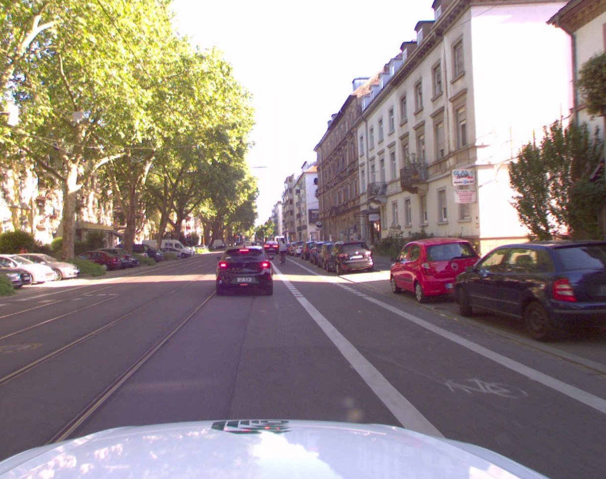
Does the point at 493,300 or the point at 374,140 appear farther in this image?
the point at 374,140

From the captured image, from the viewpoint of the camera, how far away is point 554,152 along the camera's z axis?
1506 cm

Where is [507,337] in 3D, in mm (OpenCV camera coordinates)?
(3128, 1517, 7901)

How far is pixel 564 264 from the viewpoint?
336 inches

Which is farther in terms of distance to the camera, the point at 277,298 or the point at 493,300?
the point at 277,298

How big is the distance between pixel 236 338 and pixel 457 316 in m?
4.79

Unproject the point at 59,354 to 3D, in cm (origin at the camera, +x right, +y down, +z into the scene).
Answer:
(-350, 162, 635)

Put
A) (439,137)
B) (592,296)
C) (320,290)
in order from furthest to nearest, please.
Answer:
(439,137) → (320,290) → (592,296)

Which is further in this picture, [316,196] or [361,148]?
[316,196]

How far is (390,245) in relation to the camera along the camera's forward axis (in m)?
35.5

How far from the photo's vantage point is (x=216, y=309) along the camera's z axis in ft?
34.7

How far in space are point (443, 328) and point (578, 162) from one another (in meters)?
8.42

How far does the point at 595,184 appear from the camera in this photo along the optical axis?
538 inches

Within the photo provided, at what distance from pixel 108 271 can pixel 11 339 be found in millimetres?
24790

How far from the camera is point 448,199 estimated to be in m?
26.4

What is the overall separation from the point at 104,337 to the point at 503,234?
19.4 meters

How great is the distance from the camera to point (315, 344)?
7.10m

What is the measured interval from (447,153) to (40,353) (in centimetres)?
2363

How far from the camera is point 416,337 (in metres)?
7.82

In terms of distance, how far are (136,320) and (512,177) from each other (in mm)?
12527

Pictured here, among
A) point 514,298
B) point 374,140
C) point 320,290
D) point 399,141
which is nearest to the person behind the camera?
point 514,298

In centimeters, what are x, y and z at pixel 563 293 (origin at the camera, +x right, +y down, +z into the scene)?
(360, 76, 722)

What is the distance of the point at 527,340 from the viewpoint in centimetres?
747
